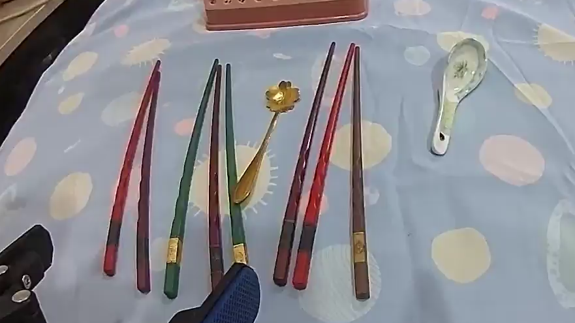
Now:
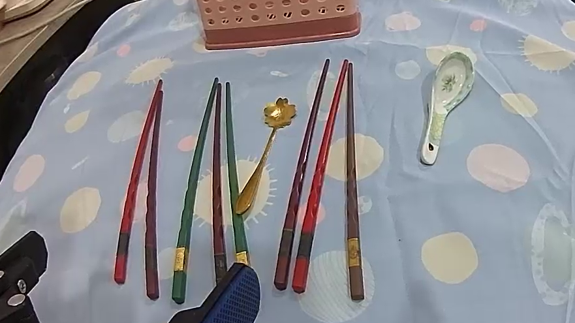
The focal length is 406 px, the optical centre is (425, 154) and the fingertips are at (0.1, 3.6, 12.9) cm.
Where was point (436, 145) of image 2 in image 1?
[446, 134]
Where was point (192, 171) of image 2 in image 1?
[188, 156]
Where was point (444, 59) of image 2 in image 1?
[456, 45]
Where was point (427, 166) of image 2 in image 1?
[438, 156]
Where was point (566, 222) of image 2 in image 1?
out of view
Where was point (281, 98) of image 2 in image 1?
[284, 81]
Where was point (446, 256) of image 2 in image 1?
[457, 253]
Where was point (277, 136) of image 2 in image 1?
[279, 120]
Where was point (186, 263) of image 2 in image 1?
[180, 255]
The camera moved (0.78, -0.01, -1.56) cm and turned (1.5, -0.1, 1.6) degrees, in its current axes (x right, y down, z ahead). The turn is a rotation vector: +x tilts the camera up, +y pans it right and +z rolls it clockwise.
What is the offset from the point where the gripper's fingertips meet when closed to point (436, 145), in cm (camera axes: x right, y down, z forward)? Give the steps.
In image 1: (446, 134)
Lens distortion: too large to triangulate
Depth ≈ 30.8 cm
Right of the camera = (x - centre x) * depth / focal length = (436 - 425) * 30.8 / 406 = 0.8 cm
Down from the camera = (y - centre y) * depth / focal length = (145 - 154) * 30.8 / 406 = -0.7 cm
Offset = (right, down, depth) - fingertips = (0.8, -0.7, 30.8) - (0.1, 3.6, 12.9) = (0.7, -4.3, 17.9) cm
Between the fingers? no
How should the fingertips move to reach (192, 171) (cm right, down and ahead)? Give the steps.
In image 1: (188, 156)
Lens distortion: too large to triangulate
Depth ≈ 27.7 cm
Right of the camera ≈ -18.1 cm
Down from the camera ≈ 1.3 cm
Offset = (right, down, depth) - fingertips = (-18.1, 1.3, 27.7) - (0.1, 3.6, 12.9) = (-18.2, -2.3, 14.8) cm
Between the fingers? no
